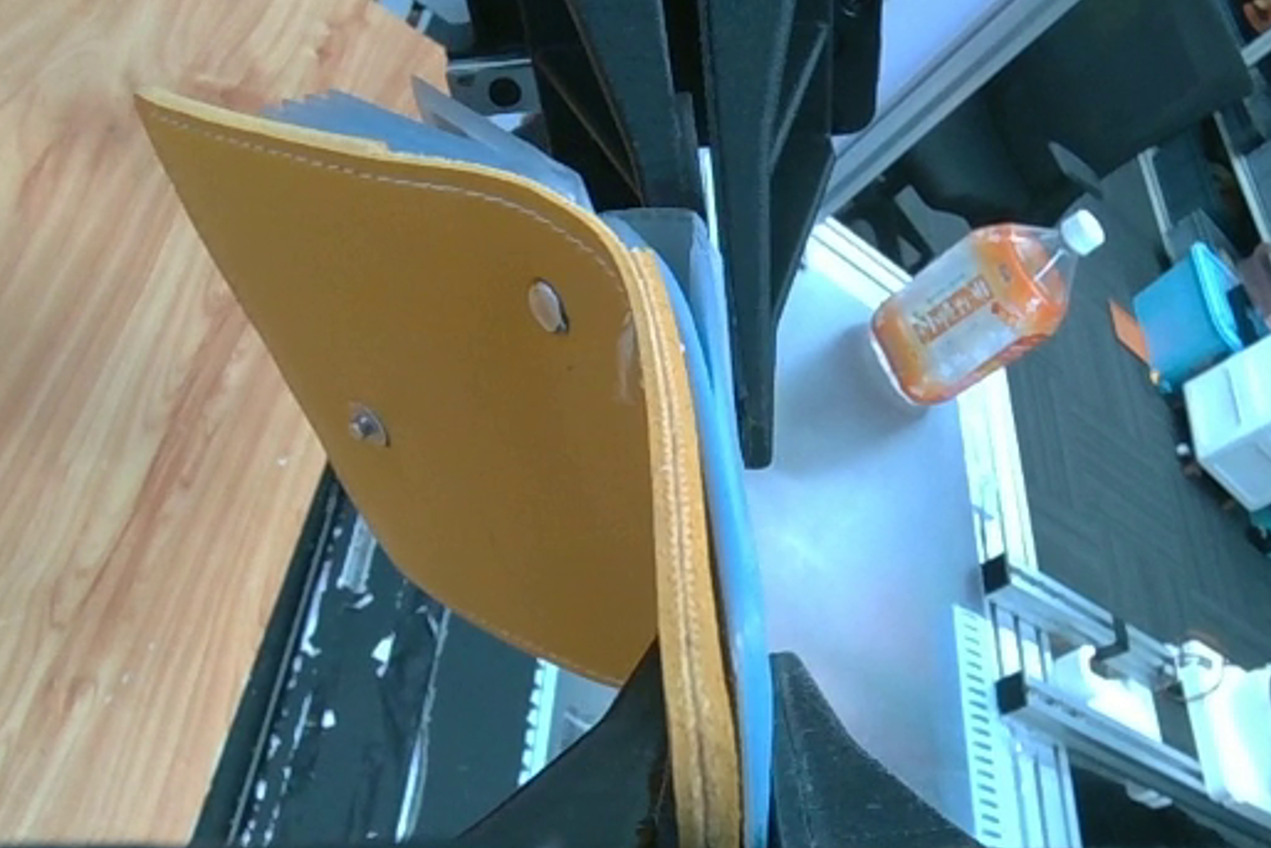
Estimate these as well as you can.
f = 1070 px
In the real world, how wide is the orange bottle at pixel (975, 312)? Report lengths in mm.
My estimate is 102 mm.
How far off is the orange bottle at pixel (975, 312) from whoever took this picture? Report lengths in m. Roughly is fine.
Roughly 0.85 m from the viewpoint.
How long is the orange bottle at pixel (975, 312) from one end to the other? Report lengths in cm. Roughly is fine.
around 20 cm
